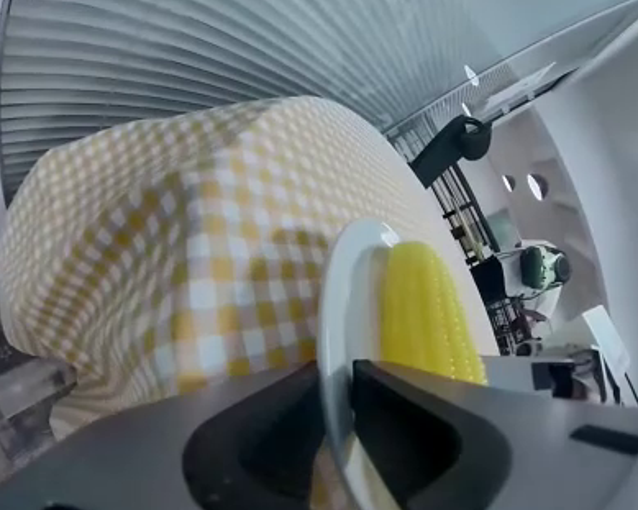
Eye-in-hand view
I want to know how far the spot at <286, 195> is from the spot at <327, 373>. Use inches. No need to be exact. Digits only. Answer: 4
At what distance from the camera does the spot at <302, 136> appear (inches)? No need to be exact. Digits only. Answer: 8
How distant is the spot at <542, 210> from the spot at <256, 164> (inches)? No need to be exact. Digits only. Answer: 193
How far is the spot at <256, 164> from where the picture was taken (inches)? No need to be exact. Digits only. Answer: 5
